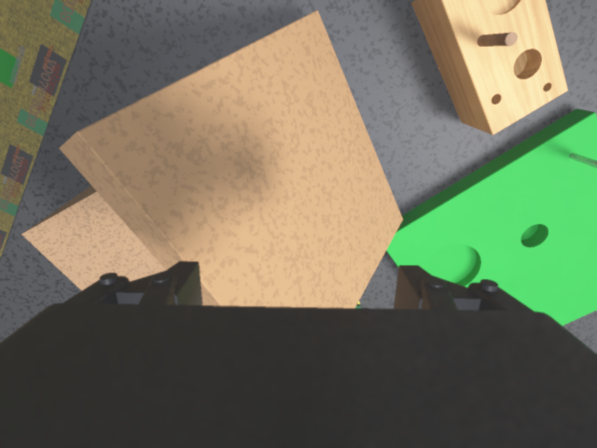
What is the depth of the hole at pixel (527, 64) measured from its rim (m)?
0.014
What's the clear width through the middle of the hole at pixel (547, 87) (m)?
0.005
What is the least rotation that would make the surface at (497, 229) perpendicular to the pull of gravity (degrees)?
0
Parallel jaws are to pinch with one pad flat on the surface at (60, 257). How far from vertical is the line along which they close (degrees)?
0
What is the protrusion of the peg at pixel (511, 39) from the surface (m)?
0.028
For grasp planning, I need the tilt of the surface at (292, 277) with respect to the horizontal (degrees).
52
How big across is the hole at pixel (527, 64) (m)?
0.017
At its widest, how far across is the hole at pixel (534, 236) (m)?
0.024
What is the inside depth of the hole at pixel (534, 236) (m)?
0.013
